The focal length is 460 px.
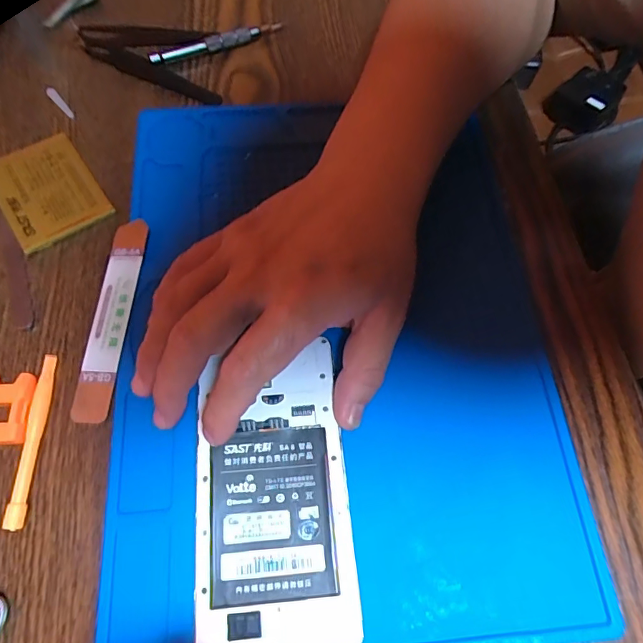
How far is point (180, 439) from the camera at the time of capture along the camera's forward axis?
227mm

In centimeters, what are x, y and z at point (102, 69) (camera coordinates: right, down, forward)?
(-15.8, -18.1, 33.5)

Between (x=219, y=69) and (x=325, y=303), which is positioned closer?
(x=325, y=303)

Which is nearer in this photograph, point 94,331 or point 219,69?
point 94,331

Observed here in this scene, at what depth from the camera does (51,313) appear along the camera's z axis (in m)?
0.26

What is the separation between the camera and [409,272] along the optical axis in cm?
23.7

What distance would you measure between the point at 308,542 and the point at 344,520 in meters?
0.02

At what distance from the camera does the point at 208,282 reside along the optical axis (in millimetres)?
219

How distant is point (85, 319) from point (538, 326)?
25.6cm

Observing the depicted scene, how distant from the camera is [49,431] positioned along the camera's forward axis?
0.23 metres

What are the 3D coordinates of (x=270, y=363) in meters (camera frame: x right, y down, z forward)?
(-0.022, 0.018, 0.203)

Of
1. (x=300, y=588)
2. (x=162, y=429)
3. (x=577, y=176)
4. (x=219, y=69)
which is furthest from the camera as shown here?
(x=577, y=176)

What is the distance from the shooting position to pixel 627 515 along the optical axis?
0.742 ft

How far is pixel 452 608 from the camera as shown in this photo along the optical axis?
0.678ft

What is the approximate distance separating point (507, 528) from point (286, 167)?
0.24m

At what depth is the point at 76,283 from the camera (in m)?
0.26

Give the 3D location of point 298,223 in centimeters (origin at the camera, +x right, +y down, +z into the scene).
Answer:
(-1.1, -4.7, 22.2)

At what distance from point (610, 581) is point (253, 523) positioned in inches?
6.58

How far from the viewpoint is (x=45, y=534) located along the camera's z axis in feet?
0.70

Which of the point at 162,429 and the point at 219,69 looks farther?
the point at 219,69

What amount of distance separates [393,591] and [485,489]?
0.215ft

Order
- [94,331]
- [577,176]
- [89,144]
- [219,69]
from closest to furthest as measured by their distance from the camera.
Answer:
[94,331] → [89,144] → [219,69] → [577,176]

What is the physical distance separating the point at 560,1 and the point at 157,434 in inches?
13.81
